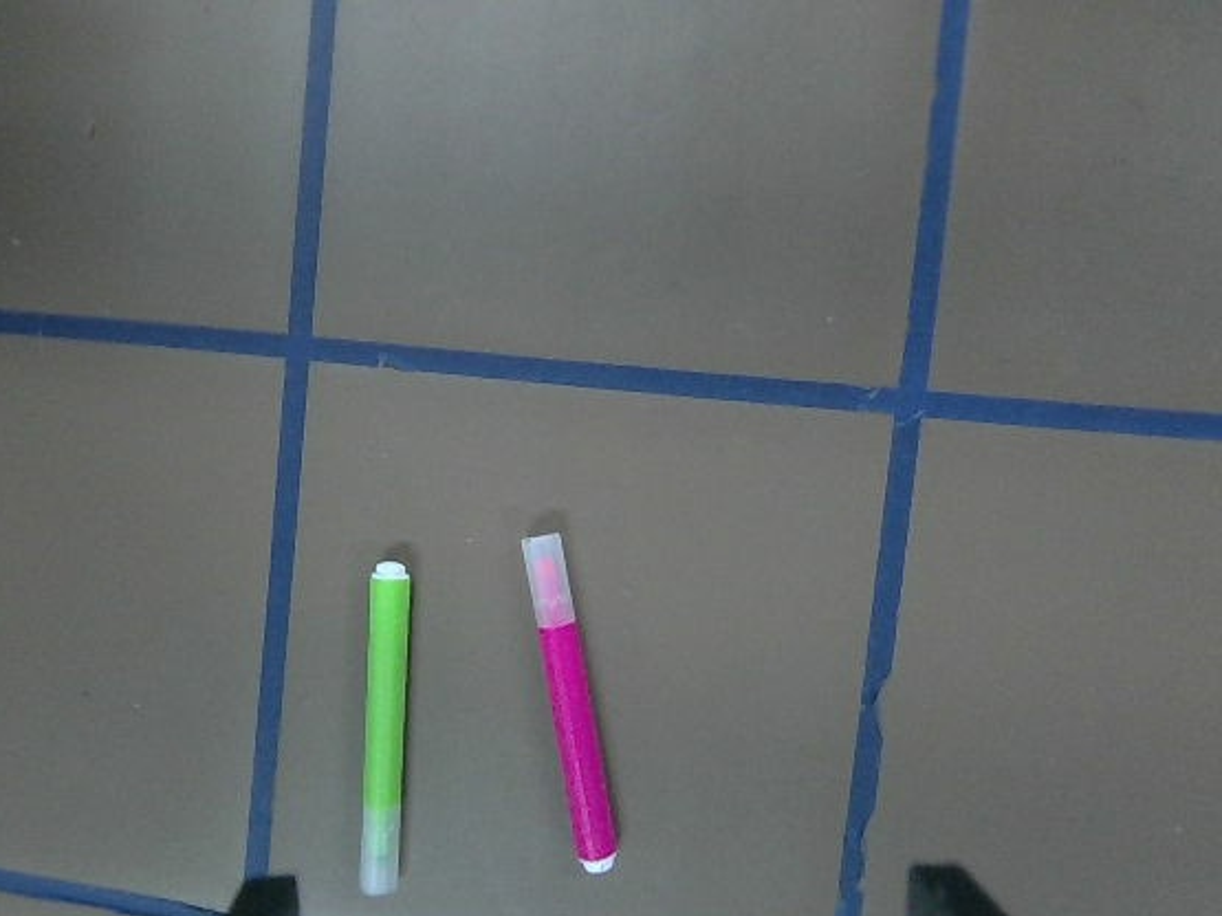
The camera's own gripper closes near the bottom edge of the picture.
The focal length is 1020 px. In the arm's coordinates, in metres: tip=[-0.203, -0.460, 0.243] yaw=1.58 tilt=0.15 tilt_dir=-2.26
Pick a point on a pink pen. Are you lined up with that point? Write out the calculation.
Pink pen: at (564, 659)
Going straight down, the gripper lands at: (627, 663)
Offset right in the image ≈ -0.024 m
Offset up in the image ≈ 0.004 m
Image right, in the arm's axes = (cos(yaw), sin(yaw)) = (cos(1.58), sin(1.58)) = (-0.009, 1.000)
Image up, in the arm's axes = (-sin(yaw), cos(yaw)) = (-1.000, -0.009)
Move = offset right × image right + offset up × image up = -0.024 × (-0.009, 1.000) + 0.004 × (-1.000, -0.009) = (-0.004, -0.024) m
New position = tip + move = (-0.203, -0.460) + (-0.004, -0.024) = (-0.207, -0.484) m
Distance to move = √((-0.004)² + (-0.024)²) = 0.024 m
Lined up (within 0.02 m)? 0.024 ≥ 0.02, so no
